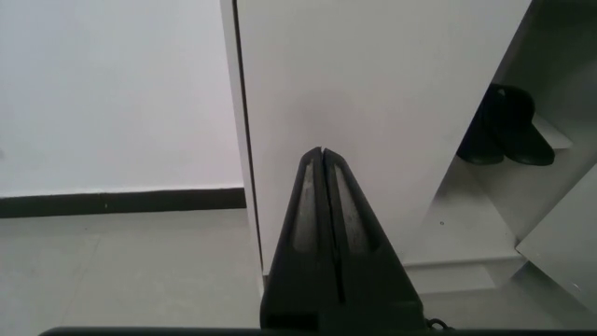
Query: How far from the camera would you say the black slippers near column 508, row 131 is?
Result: Approximately 0.43 m
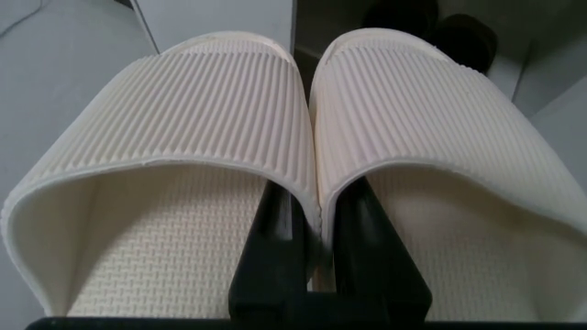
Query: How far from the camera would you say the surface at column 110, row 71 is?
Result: Approximately 0.90 m
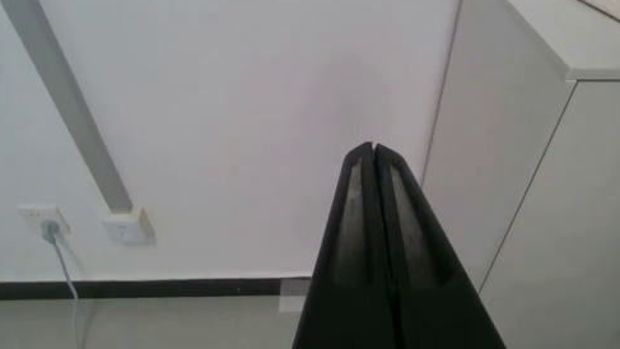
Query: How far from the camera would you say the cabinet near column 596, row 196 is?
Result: Approximately 0.35 m
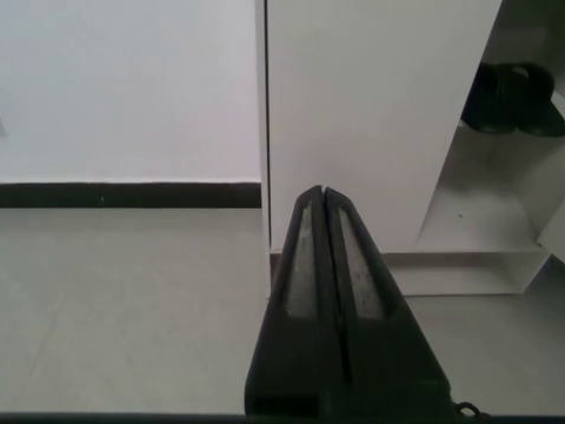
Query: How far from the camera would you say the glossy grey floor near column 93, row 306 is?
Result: Approximately 0.71 m
